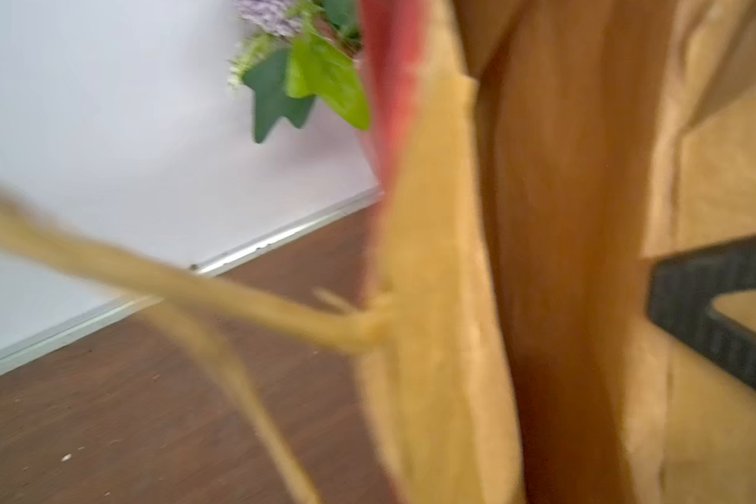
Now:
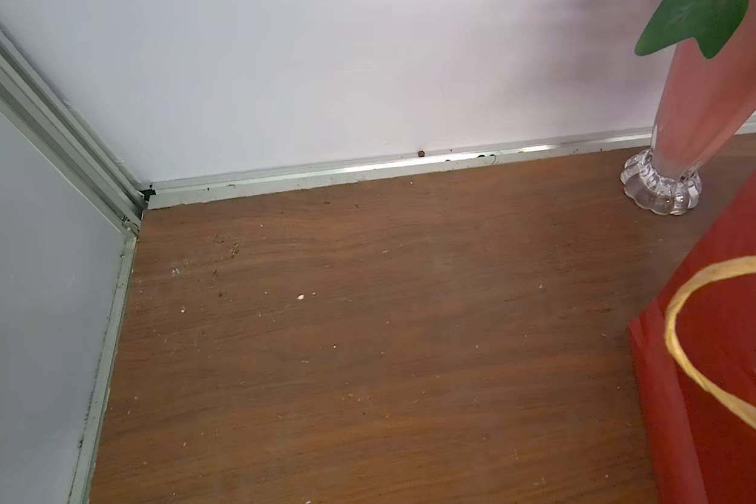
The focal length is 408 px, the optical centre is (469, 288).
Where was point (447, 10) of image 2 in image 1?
[145, 141]
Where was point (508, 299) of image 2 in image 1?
[285, 375]
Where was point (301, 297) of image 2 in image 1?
[66, 457]
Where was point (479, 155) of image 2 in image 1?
[255, 248]
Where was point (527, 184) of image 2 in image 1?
[298, 260]
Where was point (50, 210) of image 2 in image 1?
out of view
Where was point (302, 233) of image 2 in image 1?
[66, 390]
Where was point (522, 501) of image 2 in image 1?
out of view
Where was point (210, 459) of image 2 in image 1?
out of view
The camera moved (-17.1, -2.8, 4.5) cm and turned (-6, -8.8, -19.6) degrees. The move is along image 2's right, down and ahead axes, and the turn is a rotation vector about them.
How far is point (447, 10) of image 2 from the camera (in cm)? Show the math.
Match in image 1: (145, 141)
Lens distortion: small, but non-square pixels can throw off triangulation
Depth by eye ≈ 38.6 cm
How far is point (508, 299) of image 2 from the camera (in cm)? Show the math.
Match in image 1: (285, 375)
Lens distortion: small
With the camera's turn undone = (285, 375) rotated by (6, 8.8, 19.6) degrees = (346, 276)
Shift in x = 346 - 508 = -162 px
Pixels from centre = 346 - 469 = -123 px
Depth = (focal length · move right - pixels from centre · move ahead) / shift = (408 · (-17.1) - (-123) · 4.5) / (-162) = (-6976.8 - (-553.5)) / (-162) = -6423.3 / (-162) = 39.6 cm
